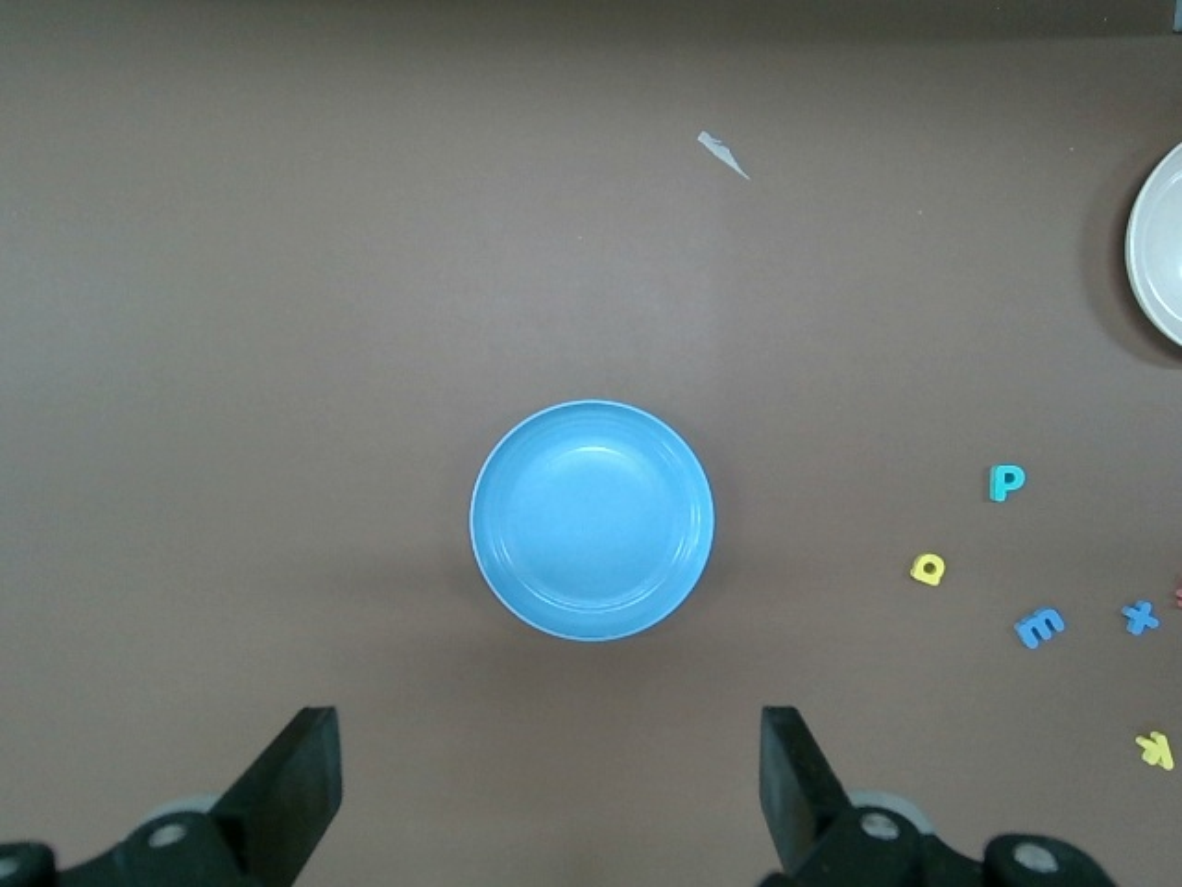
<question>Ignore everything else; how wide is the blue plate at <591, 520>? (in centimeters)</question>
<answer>19.7 cm</answer>
